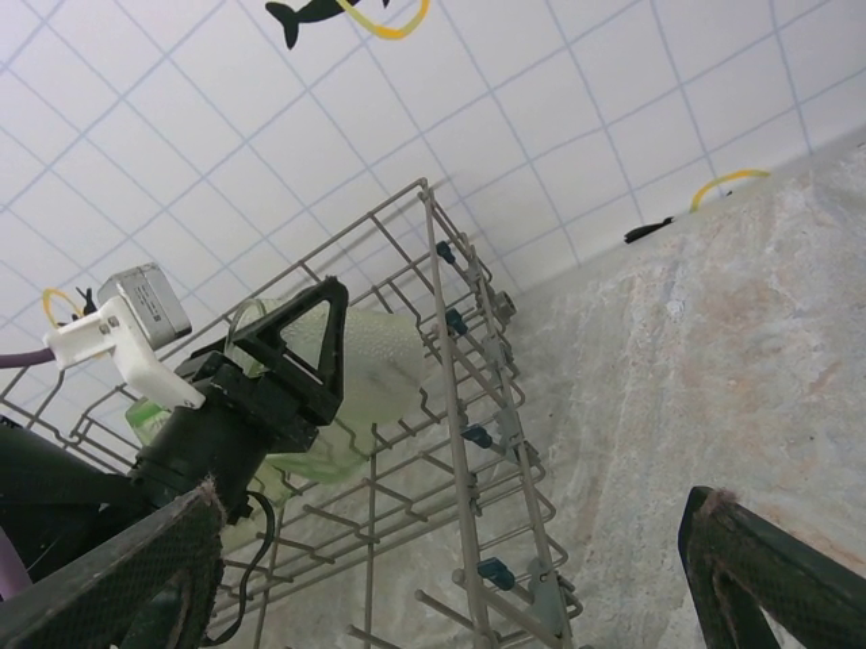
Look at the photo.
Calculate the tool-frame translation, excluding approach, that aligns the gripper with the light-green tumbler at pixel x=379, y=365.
4.4 centimeters to the left, 10.5 centimeters down
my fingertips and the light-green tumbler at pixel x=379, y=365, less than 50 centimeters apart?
yes
